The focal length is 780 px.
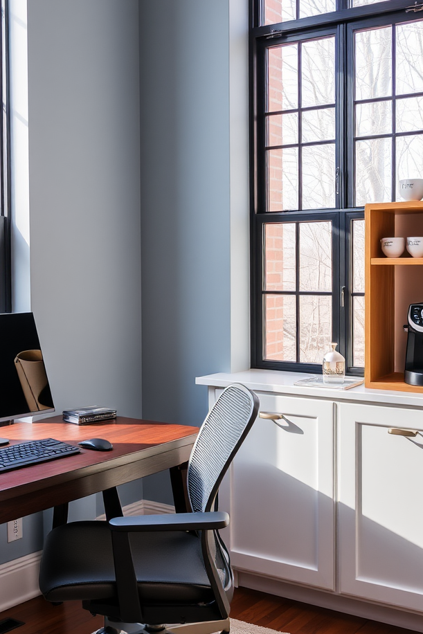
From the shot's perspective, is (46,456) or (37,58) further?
(37,58)

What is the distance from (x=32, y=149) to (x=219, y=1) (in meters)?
1.05

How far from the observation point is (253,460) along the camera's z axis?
302 cm

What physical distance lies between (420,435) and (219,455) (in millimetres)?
848

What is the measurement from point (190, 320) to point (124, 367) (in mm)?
384

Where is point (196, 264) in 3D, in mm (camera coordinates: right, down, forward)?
(-68, -233, 3424)

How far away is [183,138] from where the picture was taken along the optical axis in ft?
11.3

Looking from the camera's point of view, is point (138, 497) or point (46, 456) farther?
point (138, 497)

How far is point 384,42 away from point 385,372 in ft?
4.25

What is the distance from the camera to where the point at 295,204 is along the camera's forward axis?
3358mm

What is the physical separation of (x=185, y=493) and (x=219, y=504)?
51 centimetres

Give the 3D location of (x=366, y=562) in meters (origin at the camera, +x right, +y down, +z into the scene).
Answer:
(0.55, 0.87, 2.76)

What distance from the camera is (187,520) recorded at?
1901mm

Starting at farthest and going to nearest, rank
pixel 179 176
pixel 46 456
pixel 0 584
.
pixel 179 176
pixel 0 584
pixel 46 456

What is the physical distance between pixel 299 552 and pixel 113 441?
3.03 feet

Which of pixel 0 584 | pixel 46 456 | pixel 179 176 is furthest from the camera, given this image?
pixel 179 176

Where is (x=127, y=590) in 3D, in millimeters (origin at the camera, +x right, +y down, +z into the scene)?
(-209, 674, 1904)

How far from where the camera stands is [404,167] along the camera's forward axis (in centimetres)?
306

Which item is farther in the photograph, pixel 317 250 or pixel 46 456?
pixel 317 250

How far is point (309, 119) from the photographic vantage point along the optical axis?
130 inches

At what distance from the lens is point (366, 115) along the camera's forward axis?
10.3ft

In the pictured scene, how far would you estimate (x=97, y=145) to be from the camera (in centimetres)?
334

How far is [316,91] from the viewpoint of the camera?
3.28 metres
